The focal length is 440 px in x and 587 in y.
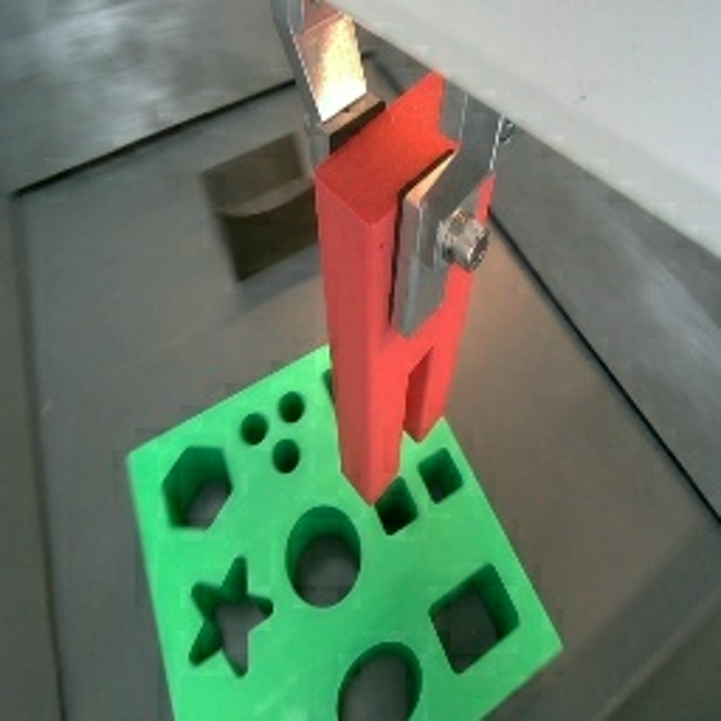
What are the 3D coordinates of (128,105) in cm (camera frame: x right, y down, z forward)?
(-28.3, -24.5, 55.3)

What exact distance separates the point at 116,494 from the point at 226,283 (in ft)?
0.626

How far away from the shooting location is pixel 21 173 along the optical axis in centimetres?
52.4

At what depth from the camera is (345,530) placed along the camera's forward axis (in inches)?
13.33

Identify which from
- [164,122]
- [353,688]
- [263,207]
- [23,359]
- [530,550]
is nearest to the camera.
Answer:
[353,688]

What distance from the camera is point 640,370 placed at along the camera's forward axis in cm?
40.2

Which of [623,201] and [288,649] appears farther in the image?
[623,201]

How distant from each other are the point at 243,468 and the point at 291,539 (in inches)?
2.12

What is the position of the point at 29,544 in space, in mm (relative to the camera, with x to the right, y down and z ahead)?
(-254, 108, 345)

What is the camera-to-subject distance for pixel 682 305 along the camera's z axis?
38.6cm

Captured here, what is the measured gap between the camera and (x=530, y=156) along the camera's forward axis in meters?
0.483

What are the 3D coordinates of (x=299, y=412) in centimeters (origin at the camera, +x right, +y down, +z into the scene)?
(-4.4, 3.1, 37.2)

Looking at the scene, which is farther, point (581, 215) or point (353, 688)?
point (581, 215)

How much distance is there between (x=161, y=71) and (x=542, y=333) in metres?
0.521

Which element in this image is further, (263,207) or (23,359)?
(263,207)

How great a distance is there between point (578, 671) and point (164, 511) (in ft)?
1.024

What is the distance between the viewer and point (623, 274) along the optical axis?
0.417 m

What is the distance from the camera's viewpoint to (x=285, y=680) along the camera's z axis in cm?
27.3

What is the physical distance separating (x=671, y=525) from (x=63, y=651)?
48.3cm

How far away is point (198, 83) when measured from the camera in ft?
1.896

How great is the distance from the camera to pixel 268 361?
431 millimetres

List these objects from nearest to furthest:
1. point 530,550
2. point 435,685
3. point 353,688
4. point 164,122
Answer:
point 435,685, point 353,688, point 530,550, point 164,122

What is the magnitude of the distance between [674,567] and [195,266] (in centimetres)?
49.3
